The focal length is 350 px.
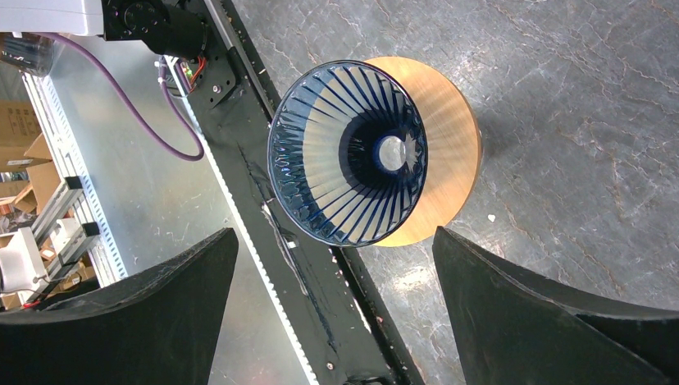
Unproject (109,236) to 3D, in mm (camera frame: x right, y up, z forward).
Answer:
(-462, -89, 703)

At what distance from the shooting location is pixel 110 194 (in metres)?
0.683

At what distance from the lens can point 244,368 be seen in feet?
1.765

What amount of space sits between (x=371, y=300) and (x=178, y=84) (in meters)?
0.428

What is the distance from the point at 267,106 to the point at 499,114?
283mm

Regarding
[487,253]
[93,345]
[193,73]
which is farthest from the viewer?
[193,73]

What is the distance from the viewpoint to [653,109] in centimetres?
26.5

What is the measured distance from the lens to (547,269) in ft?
1.029

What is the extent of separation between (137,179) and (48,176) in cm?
85.0

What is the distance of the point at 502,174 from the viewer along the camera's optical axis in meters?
0.324

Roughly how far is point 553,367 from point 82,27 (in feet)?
1.544

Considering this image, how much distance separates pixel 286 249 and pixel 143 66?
0.402 meters

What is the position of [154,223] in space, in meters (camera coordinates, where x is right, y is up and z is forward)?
(-0.324, -0.055, 0.617)

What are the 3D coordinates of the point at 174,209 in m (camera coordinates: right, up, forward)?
(-0.273, -0.029, 0.582)

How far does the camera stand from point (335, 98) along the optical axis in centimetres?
20.9

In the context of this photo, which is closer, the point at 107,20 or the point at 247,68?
the point at 107,20

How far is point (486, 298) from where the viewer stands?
0.318 ft

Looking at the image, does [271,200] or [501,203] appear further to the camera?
[271,200]

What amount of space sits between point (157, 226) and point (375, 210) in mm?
526

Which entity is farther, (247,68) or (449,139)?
(247,68)

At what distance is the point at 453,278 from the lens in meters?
0.125

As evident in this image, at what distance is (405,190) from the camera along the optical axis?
0.679 feet

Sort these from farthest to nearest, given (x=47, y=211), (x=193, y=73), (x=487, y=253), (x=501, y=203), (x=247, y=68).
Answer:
1. (x=47, y=211)
2. (x=193, y=73)
3. (x=247, y=68)
4. (x=501, y=203)
5. (x=487, y=253)
